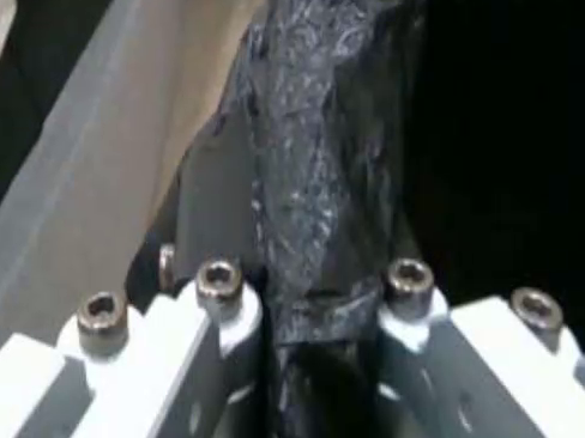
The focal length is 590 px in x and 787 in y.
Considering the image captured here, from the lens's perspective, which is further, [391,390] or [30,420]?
[391,390]

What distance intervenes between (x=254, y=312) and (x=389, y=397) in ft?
0.080

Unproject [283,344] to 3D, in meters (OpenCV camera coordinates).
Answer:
(-0.002, 0.015, 0.096)

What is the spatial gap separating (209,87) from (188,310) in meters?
0.786

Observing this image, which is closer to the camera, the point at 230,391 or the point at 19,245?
the point at 230,391

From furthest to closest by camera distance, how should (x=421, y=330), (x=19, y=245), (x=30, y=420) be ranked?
(x=19, y=245) → (x=421, y=330) → (x=30, y=420)

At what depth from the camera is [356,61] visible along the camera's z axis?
0.109m

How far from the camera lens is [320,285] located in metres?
0.098

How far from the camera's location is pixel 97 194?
575mm

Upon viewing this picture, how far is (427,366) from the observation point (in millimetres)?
95

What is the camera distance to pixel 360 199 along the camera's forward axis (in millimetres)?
104

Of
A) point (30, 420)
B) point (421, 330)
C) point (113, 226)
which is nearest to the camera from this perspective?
point (30, 420)

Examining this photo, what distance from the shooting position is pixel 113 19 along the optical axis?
2.118 feet

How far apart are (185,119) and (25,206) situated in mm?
361

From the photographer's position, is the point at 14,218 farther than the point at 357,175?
Yes

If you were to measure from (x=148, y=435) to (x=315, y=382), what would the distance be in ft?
0.103

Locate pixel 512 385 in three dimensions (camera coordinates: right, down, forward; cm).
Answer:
(2.7, 1.5, 7.8)

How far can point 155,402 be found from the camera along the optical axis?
2.99 inches

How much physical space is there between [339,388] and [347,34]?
48mm

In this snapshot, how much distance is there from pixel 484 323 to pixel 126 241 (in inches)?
23.21

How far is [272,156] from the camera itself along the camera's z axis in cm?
10.7

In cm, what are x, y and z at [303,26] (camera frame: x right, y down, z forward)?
(0.2, -2.8, 11.1)

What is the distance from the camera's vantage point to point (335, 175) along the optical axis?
102 millimetres
